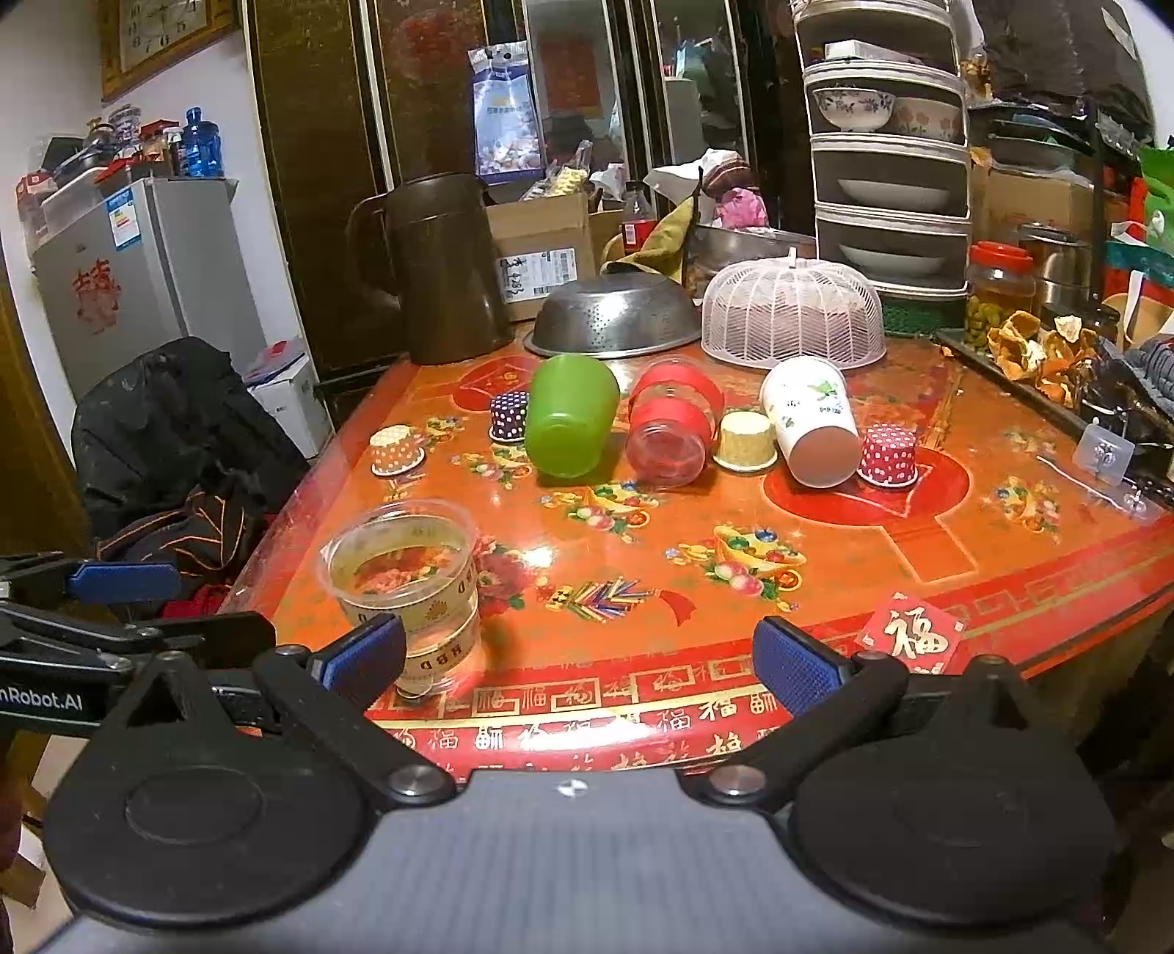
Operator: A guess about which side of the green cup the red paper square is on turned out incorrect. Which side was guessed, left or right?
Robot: left
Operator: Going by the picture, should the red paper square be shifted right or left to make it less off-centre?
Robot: left
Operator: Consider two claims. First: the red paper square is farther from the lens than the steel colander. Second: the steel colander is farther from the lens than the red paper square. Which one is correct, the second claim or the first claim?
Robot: the second claim
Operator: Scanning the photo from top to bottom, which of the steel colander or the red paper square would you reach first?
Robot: the steel colander
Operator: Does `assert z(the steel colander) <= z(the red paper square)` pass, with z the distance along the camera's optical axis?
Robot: no
